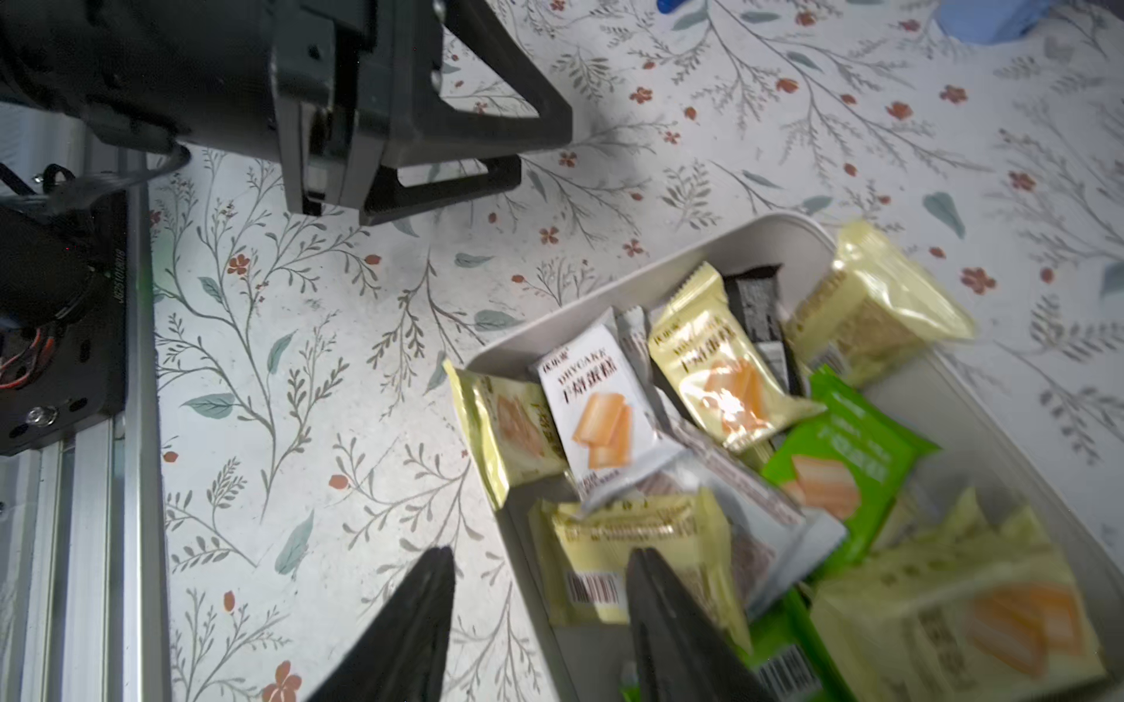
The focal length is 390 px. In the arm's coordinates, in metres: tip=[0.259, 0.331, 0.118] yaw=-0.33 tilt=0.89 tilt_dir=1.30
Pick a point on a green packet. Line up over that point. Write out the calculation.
Green packet: pixel (845, 459)
Spot straight below the gripper: (559, 555)
Error right in the image ≈ 0.126 m
Error up in the image ≈ 0.037 m
Image right, in the arm's axes = (cos(yaw), sin(yaw)) = (cos(-0.33), sin(-0.33)) = (0.946, -0.324)
Image up, in the arm's axes = (-sin(yaw), cos(yaw)) = (0.324, 0.946)
Move = error right × image right + error up × image up = 0.126 × (0.946, -0.324) + 0.037 × (0.324, 0.946) = (0.131, -0.006) m
Target = tip + move = (0.259, 0.331) + (0.131, -0.006) = (0.390, 0.325) m
Distance to move = √(0.131² + (-0.006)²) = 0.131 m
Lined up before the move (within 0.02 m)? 0.131 ≥ 0.02, so no
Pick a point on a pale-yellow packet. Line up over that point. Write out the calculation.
Pale-yellow packet: pixel (583, 549)
Spot straight below the gripper: (559, 555)
Error right in the image ≈ 0.010 m
Error up in the image ≈ 0.002 m
Image right, in the arm's axes = (cos(yaw), sin(yaw)) = (cos(-0.33), sin(-0.33)) = (0.946, -0.324)
Image up, in the arm's axes = (-sin(yaw), cos(yaw)) = (0.324, 0.946)
Move = error right × image right + error up × image up = 0.010 × (0.946, -0.324) + 0.002 × (0.324, 0.946) = (0.010, -0.001) m
Target = tip + move = (0.259, 0.331) + (0.010, -0.001) = (0.269, 0.330) m
Distance to move = √(0.010² + (-0.001)²) = 0.010 m
Lined up before the move (within 0.02 m)? 0.010 < 0.02, so yes
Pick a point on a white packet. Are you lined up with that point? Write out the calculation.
White packet: pixel (618, 447)
Spot straight below the gripper: (559, 555)
Error right in the image ≈ 0.026 m
Error up in the image ≈ 0.039 m
Image right, in the arm's axes = (cos(yaw), sin(yaw)) = (cos(-0.33), sin(-0.33)) = (0.946, -0.324)
Image up, in the arm's axes = (-sin(yaw), cos(yaw)) = (0.324, 0.946)
Move = error right × image right + error up × image up = 0.026 × (0.946, -0.324) + 0.039 × (0.324, 0.946) = (0.037, 0.028) m
Target = tip + move = (0.259, 0.331) + (0.037, 0.028) = (0.296, 0.359) m
Distance to move = √(0.037² + 0.028²) = 0.046 m
Lined up (within 0.02 m)? 0.046 ≥ 0.02, so no
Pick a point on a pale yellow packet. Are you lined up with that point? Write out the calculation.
Pale yellow packet: pixel (876, 310)
Spot straight below the gripper: (559, 555)
Error right in the image ≈ 0.125 m
Error up in the image ≈ 0.082 m
Image right, in the arm's axes = (cos(yaw), sin(yaw)) = (cos(-0.33), sin(-0.33)) = (0.946, -0.324)
Image up, in the arm's axes = (-sin(yaw), cos(yaw)) = (0.324, 0.946)
Move = error right × image right + error up × image up = 0.125 × (0.946, -0.324) + 0.082 × (0.324, 0.946) = (0.145, 0.037) m
Target = tip + move = (0.259, 0.331) + (0.145, 0.037) = (0.404, 0.368) m
Distance to move = √(0.145² + 0.037²) = 0.150 m
Lined up (within 0.02 m)? 0.150 ≥ 0.02, so no
